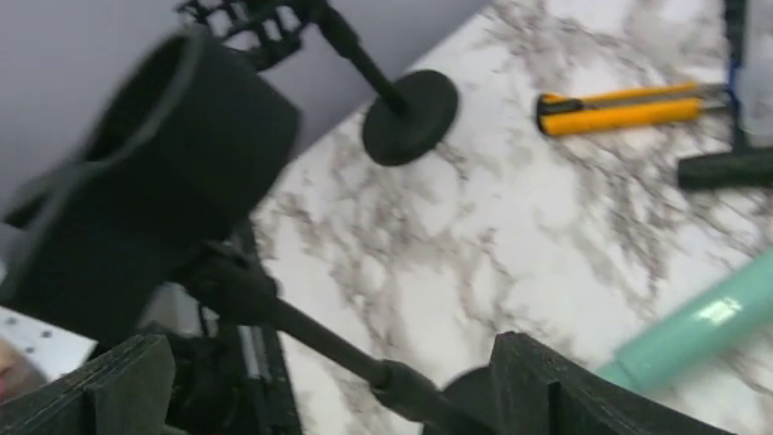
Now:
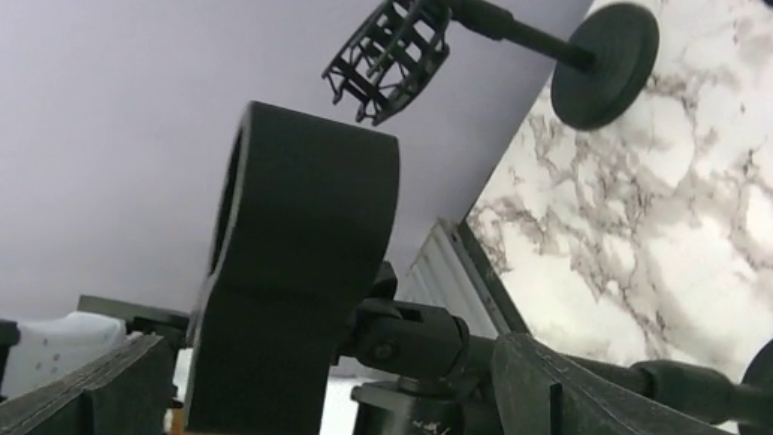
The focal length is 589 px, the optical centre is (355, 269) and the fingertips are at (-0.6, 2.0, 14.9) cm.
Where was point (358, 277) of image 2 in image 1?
[228, 213]
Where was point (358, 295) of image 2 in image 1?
[211, 227]
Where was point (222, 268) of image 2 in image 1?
[121, 158]
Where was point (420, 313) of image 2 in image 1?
[245, 262]
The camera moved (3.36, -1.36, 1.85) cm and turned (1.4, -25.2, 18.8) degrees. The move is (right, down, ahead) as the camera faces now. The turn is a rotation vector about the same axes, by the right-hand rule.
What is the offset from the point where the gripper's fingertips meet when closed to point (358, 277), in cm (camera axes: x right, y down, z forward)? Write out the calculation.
Match in image 1: (228, 213)
Lens distortion: small
Corrected for the turn = (228, 213) rotated by (-1.4, 25.2, -18.8) degrees = (478, 229)
Disparity in x = 478 - 358 = 120 px
Pixels from centre = 478 - 355 = 123 px
Depth = (focal length * move right - pixels from centre * move ahead) / disparity = (589 * 3.36 - 123 * 1.85) / 120 = (1979.04 - 227.55) / 120 = 1751.49 / 120 = 14.6 cm
Right of the camera = (x - centre x) * depth / focal length = (358 - 355) * 14.6 / 589 = 0.1 cm
Down from the camera = (y - centre y) * depth / focal length = (277 - 269) * 14.6 / 589 = 0.2 cm
From the fingertips = (right, down, depth) - fingertips = (0.1, 0.2, 14.6) - (-0.6, 2.0, 14.9) = (0.7, -1.8, -0.3) cm
If I closed now, would that point be between the fingertips? maybe
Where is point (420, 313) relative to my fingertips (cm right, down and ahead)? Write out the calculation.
Match in image 1: (245, 262)
Lens distortion: small
Corrected for the turn = (245, 262) rotated by (-1.4, 25.2, -18.8) degrees = (510, 269)
Disparity in x = 510 - 420 = 90 px
Pixels from centre = 510 - 355 = 155 px
Depth = (focal length * move right - pixels from centre * move ahead) / disparity = (589 * 3.36 - 155 * 1.85) / 90 = (1979.04 - 286.75) / 90 = 1692.29 / 90 = 18.8 cm
Right of the camera = (x - centre x) * depth / focal length = (420 - 355) * 18.8 / 589 = 2.1 cm
Down from the camera = (y - centre y) * depth / focal length = (313 - 269) * 18.8 / 589 = 1.4 cm
From the fingertips = (right, down, depth) - fingertips = (2.1, 1.4, 18.8) - (-0.6, 2.0, 14.9) = (2.7, -0.6, 3.9) cm
If I closed now, would that point be between the fingertips? no
